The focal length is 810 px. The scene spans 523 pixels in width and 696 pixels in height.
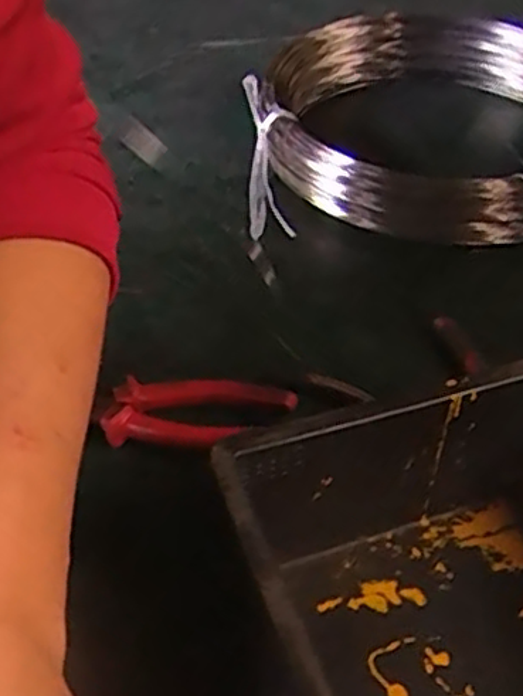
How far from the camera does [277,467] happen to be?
0.428m

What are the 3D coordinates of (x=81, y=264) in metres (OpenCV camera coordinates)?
(-0.061, -0.028, 0.274)

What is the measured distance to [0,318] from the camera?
24.2 cm

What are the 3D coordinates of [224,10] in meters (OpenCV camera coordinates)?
(-0.050, -0.458, 1.090)

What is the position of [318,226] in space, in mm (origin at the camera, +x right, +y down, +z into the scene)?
(55, -117, 770)

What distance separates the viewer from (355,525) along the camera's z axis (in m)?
0.501

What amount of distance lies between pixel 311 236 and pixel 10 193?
0.534 metres

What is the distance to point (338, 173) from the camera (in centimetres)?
73.9

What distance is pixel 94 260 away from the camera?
10.92 inches

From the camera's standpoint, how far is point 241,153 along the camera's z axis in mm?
831

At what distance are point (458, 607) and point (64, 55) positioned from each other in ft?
1.206

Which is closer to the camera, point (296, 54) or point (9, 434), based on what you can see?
point (9, 434)

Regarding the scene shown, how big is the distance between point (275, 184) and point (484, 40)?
0.351m

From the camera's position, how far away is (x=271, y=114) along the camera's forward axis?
80.2 cm

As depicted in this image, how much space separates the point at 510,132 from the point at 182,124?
1.276 feet

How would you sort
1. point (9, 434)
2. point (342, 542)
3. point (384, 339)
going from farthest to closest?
point (384, 339) → point (342, 542) → point (9, 434)

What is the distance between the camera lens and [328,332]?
653 mm

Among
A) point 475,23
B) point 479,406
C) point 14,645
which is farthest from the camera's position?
point 475,23

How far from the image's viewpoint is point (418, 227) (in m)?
0.737

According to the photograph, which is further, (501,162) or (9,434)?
(501,162)

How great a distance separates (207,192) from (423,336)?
0.294m

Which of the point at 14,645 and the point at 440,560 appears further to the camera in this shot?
the point at 440,560

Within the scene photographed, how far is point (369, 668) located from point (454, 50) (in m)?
0.794
